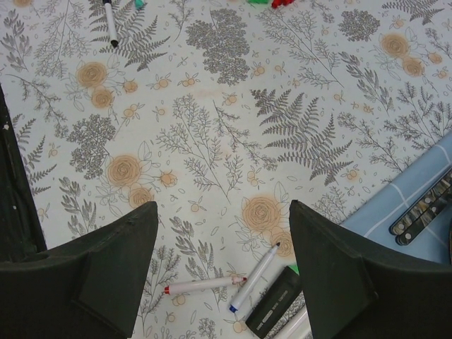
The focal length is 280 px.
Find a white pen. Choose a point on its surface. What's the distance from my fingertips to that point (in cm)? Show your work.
Where the fingertips would meet: at (223, 208), depth: about 14.9 cm
White pen: at (241, 296), depth: about 28.9 cm
Forward = object depth - fingertip depth = 28.9 - 14.9 = 14.0 cm
Right of the fingertips: about 1.7 cm
Down from the fingertips: about 11.1 cm
Distance = sqrt(forward^2 + right^2 + down^2) = sqrt(14.0^2 + 1.7^2 + 11.1^2) = 17.9 cm
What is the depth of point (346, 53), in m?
0.388
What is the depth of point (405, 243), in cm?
30.3
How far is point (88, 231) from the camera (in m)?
0.311
